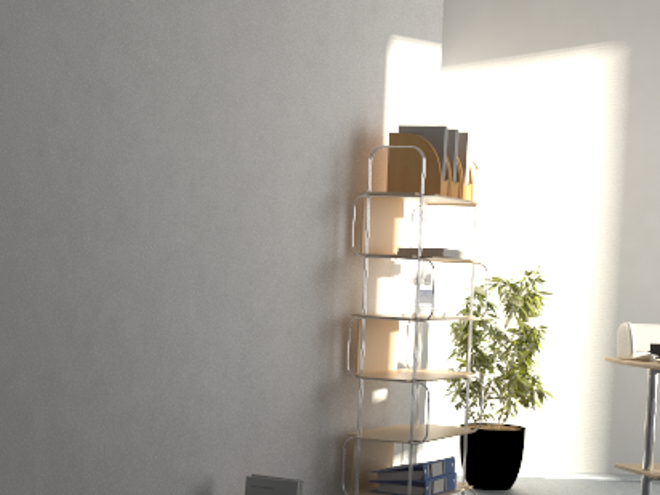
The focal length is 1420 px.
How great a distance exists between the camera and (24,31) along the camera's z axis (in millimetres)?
4165

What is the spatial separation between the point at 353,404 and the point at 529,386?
1.41 meters

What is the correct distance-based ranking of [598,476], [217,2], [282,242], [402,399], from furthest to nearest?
1. [598,476]
2. [402,399]
3. [282,242]
4. [217,2]

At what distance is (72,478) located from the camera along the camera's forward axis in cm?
438

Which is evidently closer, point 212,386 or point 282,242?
point 212,386

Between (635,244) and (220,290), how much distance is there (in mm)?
3175

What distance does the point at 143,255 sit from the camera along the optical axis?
184 inches

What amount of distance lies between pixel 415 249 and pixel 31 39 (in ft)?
7.35

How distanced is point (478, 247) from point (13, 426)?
385cm

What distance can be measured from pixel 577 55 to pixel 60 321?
407 centimetres

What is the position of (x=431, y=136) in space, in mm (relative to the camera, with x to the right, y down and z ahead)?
(426, -457, 5967)

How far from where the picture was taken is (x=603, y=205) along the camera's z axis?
7.55 metres

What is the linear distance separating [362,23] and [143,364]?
2018 mm

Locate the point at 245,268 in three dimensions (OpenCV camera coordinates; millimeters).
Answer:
(-303, 79, 5249)

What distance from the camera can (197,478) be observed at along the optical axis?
499 centimetres

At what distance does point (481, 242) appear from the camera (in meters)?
7.55

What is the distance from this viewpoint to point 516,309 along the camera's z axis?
6.93 meters

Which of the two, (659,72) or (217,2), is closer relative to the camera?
(217,2)

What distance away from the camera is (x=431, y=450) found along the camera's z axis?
753 centimetres

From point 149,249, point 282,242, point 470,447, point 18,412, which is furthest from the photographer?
point 470,447

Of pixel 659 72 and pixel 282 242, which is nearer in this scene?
pixel 282 242

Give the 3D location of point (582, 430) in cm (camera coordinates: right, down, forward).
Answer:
(136, 98, 752)

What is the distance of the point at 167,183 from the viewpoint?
15.7 ft
